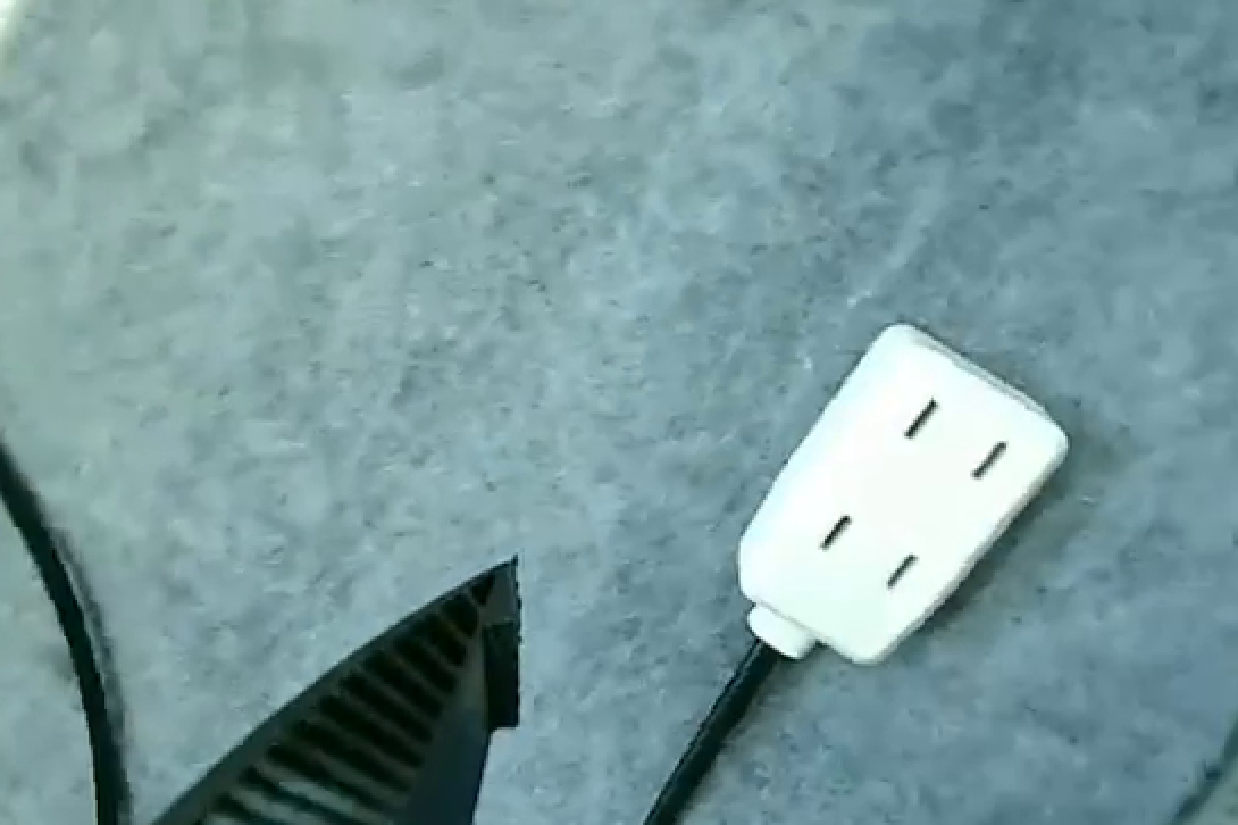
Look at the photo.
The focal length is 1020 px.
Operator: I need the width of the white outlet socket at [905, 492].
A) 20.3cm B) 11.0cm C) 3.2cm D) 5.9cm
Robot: C) 3.2cm
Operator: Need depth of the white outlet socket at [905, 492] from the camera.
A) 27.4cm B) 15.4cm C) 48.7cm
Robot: B) 15.4cm
